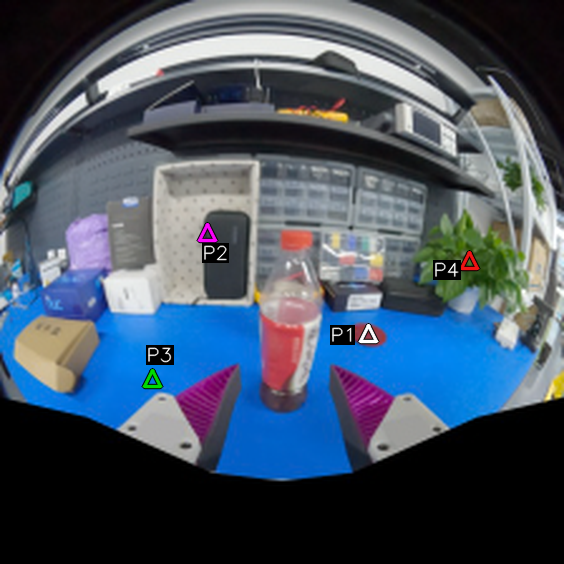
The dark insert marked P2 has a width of 4.0 inches.
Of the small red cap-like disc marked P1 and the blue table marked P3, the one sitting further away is the small red cap-like disc.
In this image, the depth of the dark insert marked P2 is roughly 18.6 inches.
